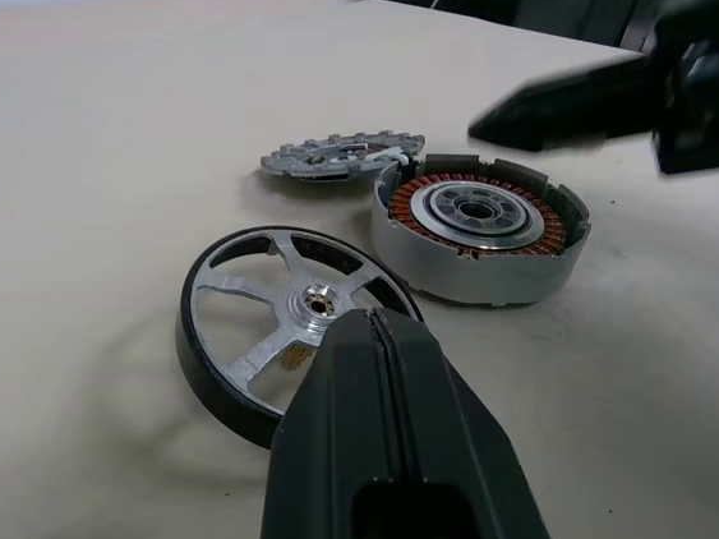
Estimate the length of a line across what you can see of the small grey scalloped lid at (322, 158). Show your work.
True size ~ 7.8 cm
Edges: (260, 163), (421, 151)
Size in pixels = sqrt((421 - 260)**2 + (163 - 151)**2) = 161 px
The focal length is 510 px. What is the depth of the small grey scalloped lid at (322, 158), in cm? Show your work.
Depth = focal length * true size / size in pixels = 510 * 7.8 / 161 = 24.7 cm
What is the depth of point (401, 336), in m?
0.078
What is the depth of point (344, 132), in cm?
30.3
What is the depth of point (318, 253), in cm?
17.9
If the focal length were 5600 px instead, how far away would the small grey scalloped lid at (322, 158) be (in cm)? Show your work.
Depth = focal length * true size / size in pixels = 5600 * 7.8 / 161 = 271.3 cm
